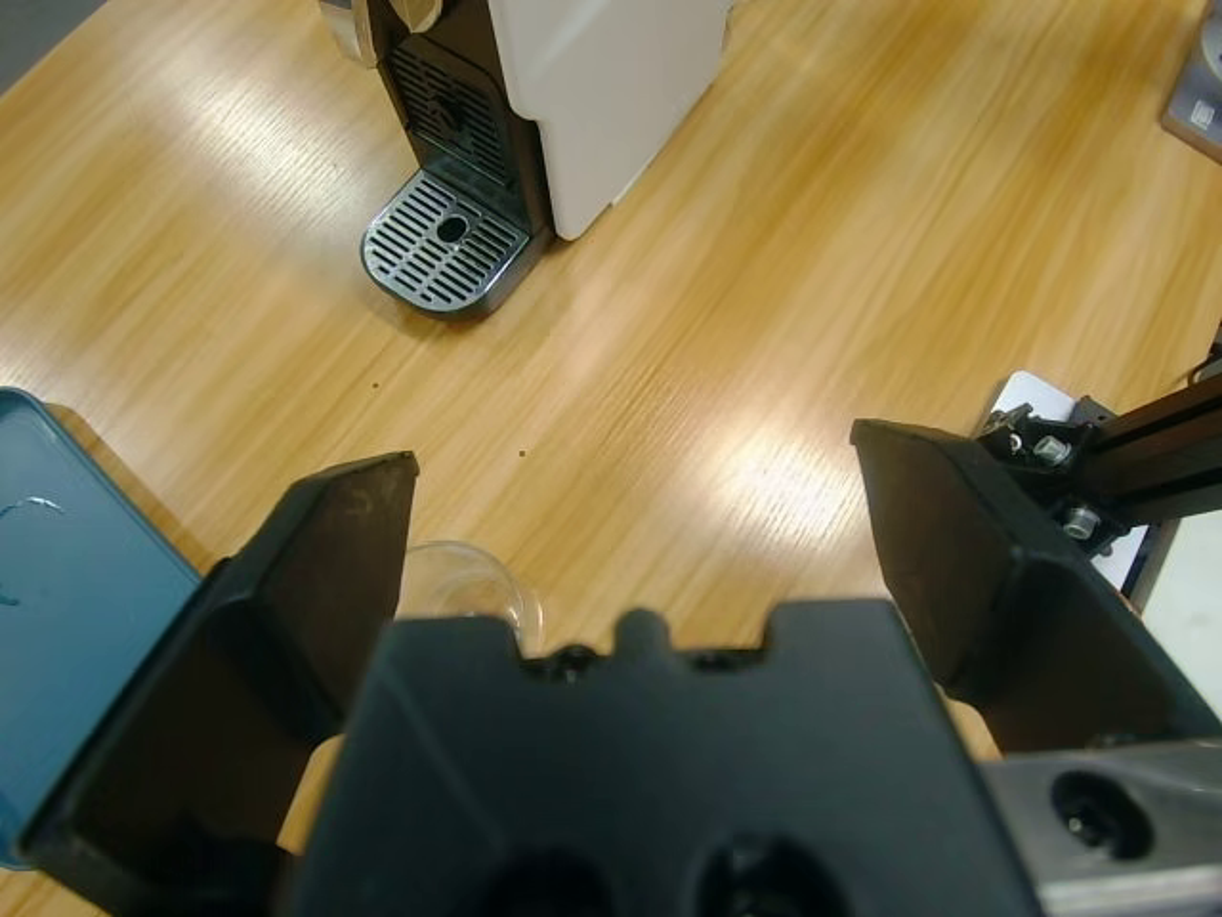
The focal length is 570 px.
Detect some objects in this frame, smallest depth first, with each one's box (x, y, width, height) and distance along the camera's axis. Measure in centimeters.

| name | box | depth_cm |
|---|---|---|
| coffee machine | [321, 0, 410, 319] | 25.8 |
| blue tray | [0, 388, 199, 479] | 30.6 |
| clear glass cup | [395, 541, 147, 114] | 31.2 |

